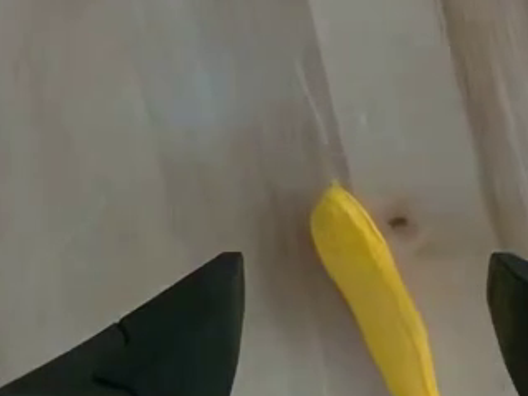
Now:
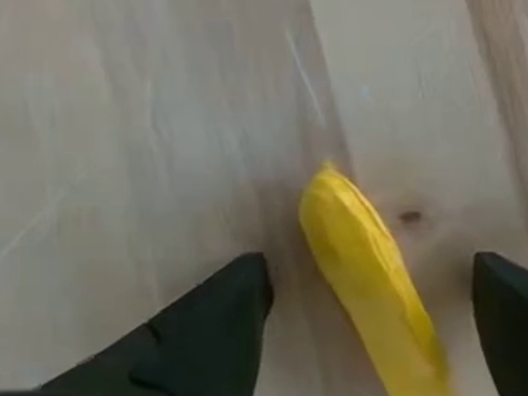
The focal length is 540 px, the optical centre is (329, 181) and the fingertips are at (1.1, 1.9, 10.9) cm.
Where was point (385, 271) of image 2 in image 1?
[380, 268]
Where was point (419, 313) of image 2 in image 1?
[406, 302]
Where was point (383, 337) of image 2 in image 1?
[376, 320]
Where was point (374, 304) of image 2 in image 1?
[370, 294]
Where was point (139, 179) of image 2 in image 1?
[174, 190]
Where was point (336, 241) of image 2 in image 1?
[340, 244]
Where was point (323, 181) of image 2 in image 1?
[331, 196]
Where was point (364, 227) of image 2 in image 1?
[364, 233]
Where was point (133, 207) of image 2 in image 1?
[168, 214]
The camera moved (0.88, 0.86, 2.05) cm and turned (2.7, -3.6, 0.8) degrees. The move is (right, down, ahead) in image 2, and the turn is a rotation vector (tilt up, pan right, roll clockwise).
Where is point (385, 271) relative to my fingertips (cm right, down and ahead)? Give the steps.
Same point in image 1: (380, 268)
Lens distortion: small
With the camera's turn undone = (380, 268) rotated by (-2.7, 3.6, -0.8) degrees = (417, 294)
Shift in x = 417 - 385 = 32 px
Pixels from centre = 417 - 329 = 88 px
Depth = (focal length × move right - pixels from centre × move ahead) / shift = (540 × 0.88 - 88 × 2.05) / 32 = (475.2 - 180.4) / 32 = 294.8 / 32 = 9.2 cm
Right of the camera = (x - centre x) × depth / focal length = (385 - 329) × 9.2 / 540 = 1.0 cm
Down from the camera = (y - centre y) × depth / focal length = (271 - 181) × 9.2 / 540 = 1.5 cm
Offset = (right, down, depth) - fingertips = (1.0, 1.5, 9.2) - (1.1, 1.9, 10.9) = (-0.1, -0.4, -1.7) cm
Between the fingers? yes
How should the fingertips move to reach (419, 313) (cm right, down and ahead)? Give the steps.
Same point in image 1: (406, 302)
Lens distortion: small
With the camera's turn undone = (406, 302) rotated by (-2.7, 3.6, -0.8) degrees = (444, 329)
Shift in x = 444 - 419 = 25 px
Pixels from centre = 444 - 329 = 115 px
Depth = (focal length × move right - pixels from centre × move ahead) / shift = (540 × 0.88 - 115 × 2.05) / 25 = (475.2 - 235.75) / 25 = 239.45 / 25 = 9.6 cm
Right of the camera = (x - centre x) × depth / focal length = (419 - 329) × 9.6 / 540 = 1.6 cm
Down from the camera = (y - centre y) × depth / focal length = (313 - 181) × 9.6 / 540 = 2.3 cm
Offset = (right, down, depth) - fingertips = (1.6, 2.3, 9.6) - (1.1, 1.9, 10.9) = (0.5, 0.4, -1.3) cm
Between the fingers? yes
